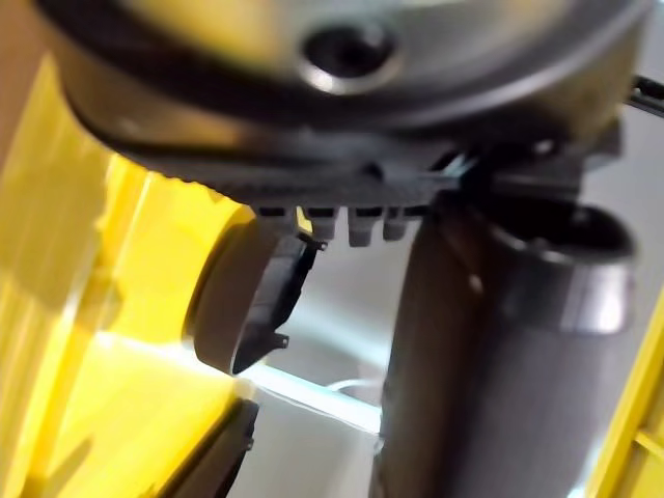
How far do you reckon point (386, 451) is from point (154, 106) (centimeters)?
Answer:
7.8 cm
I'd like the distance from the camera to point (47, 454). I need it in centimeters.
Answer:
13.2 cm
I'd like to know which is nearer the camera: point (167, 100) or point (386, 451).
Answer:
Point (167, 100)
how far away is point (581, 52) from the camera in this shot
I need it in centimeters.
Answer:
4.1 cm
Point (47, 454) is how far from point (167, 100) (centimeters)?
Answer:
17.2 cm
